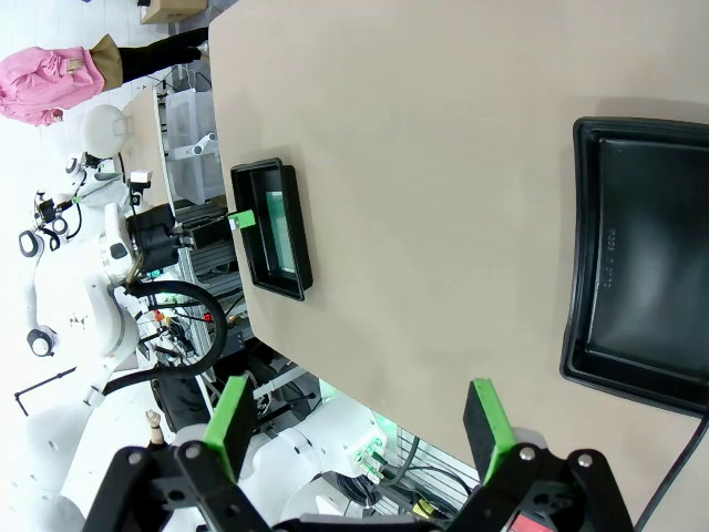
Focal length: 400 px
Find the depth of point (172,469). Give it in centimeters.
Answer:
8.9 cm
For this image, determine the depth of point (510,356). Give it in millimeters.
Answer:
342 mm
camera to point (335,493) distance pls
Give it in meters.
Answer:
1.054 m
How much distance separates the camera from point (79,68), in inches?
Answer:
62.7 in
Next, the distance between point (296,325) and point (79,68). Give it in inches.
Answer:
83.9 in
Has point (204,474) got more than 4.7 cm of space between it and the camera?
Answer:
yes
